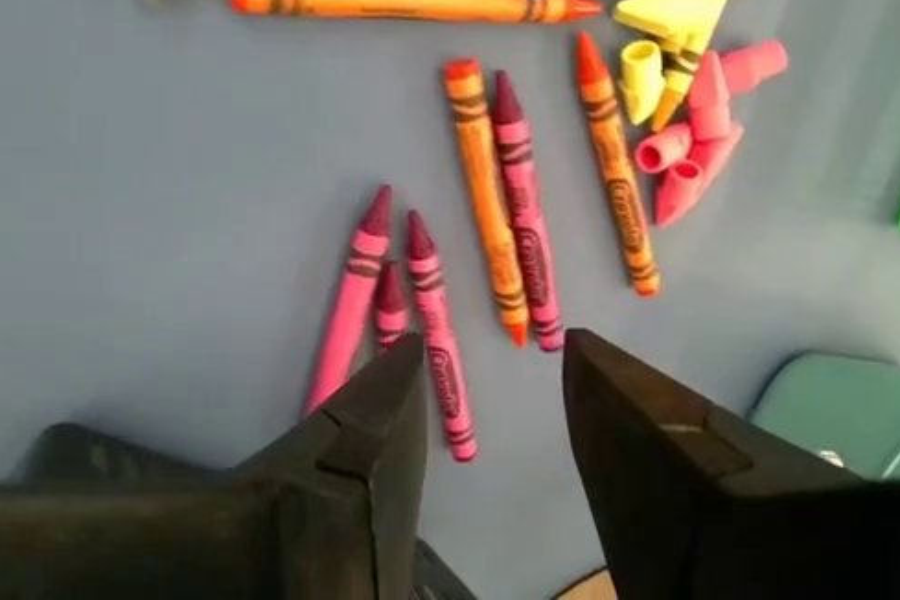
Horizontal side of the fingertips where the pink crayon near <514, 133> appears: right
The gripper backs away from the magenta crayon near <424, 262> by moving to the right.
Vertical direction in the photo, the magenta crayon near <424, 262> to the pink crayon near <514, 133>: up.
